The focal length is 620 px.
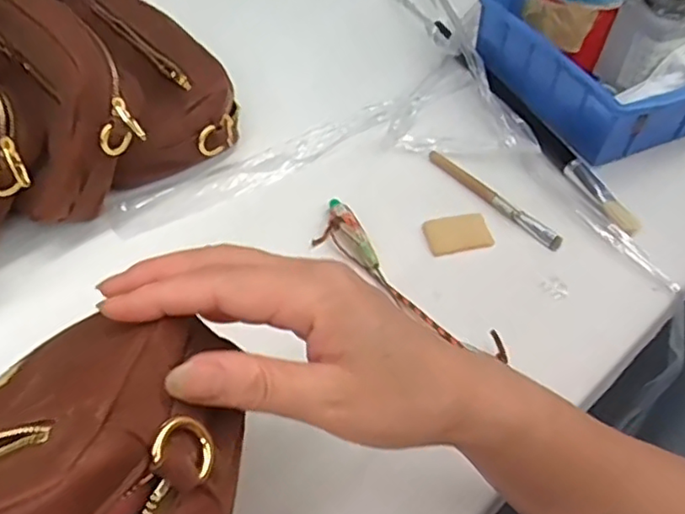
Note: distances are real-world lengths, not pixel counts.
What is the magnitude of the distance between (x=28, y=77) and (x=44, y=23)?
0.138 feet

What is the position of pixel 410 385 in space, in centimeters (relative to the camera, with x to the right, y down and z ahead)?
(2.5, 4.7, 22.6)

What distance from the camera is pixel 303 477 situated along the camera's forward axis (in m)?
0.331

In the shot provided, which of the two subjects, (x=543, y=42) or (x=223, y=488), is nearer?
(x=223, y=488)

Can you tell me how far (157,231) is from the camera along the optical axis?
46.2 cm

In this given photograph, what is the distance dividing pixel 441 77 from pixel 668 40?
188 mm

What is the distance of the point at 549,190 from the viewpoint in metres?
0.480

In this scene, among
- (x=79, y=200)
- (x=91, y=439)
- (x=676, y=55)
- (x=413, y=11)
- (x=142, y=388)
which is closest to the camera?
(x=91, y=439)

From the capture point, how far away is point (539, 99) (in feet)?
1.847

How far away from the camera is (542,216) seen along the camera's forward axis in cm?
46.0

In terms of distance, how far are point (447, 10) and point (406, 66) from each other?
81mm

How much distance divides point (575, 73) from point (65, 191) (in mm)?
387

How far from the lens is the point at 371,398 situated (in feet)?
0.739

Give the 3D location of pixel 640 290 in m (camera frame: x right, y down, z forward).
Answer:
(0.208, 0.023, 0.428)

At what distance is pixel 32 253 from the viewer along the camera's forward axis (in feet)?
1.472

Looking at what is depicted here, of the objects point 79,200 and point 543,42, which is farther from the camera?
point 543,42

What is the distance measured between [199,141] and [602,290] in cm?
31.3

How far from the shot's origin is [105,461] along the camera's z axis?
0.181 meters

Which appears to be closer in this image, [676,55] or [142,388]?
[142,388]

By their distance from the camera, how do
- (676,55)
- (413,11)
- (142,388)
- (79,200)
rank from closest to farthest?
(142,388)
(79,200)
(676,55)
(413,11)

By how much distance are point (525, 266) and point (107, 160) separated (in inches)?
11.60

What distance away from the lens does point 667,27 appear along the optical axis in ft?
1.622

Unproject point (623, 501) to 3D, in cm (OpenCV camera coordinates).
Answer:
(12.2, 10.6, 26.3)
